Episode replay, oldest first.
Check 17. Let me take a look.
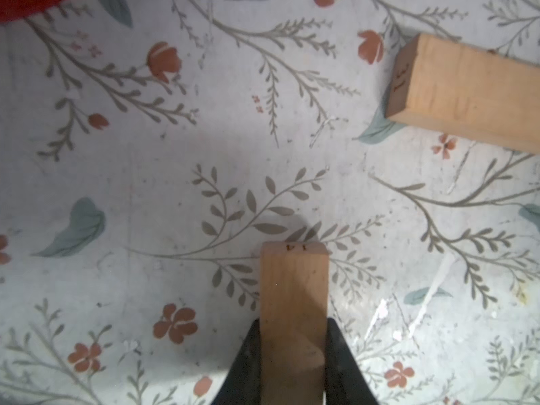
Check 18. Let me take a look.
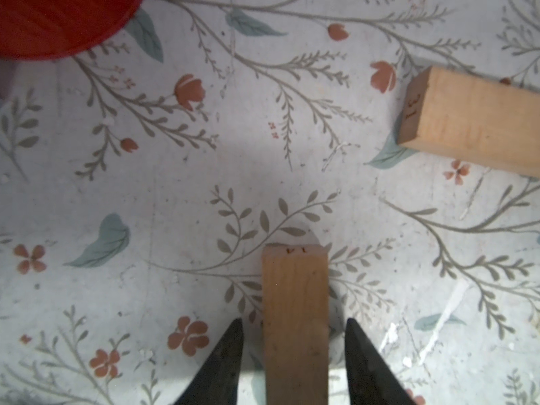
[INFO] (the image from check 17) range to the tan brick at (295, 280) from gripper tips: 2.9 cm.
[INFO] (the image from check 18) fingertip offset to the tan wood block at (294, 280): Right 0.1 cm, up 2.7 cm, forward 0.1 cm.
